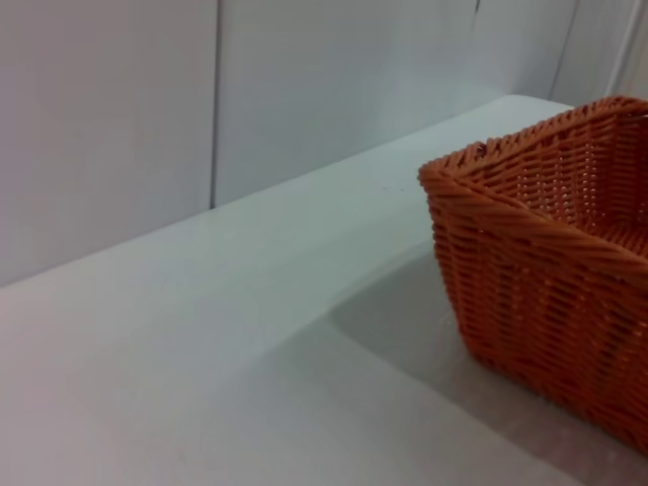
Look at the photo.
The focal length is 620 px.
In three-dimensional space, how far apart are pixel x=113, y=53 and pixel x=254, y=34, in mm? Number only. 126
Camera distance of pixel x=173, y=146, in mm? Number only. 480
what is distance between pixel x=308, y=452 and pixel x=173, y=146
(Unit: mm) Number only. 262
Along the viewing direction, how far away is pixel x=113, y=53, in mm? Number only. 406
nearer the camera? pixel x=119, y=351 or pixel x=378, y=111 pixel x=119, y=351
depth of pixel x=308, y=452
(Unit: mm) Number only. 331
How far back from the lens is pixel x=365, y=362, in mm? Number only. 397
